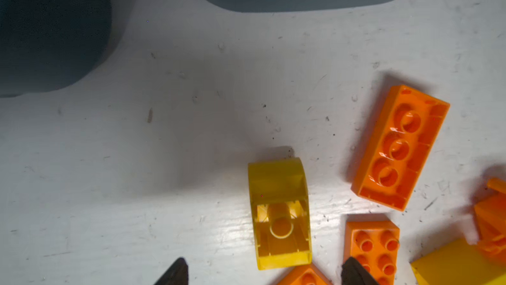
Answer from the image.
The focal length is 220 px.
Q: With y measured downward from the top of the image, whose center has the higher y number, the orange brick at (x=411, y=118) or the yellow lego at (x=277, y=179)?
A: The yellow lego.
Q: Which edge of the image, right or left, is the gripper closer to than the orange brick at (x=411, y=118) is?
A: Left.
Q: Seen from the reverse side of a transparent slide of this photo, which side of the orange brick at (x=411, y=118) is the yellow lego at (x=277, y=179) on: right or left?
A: Right.
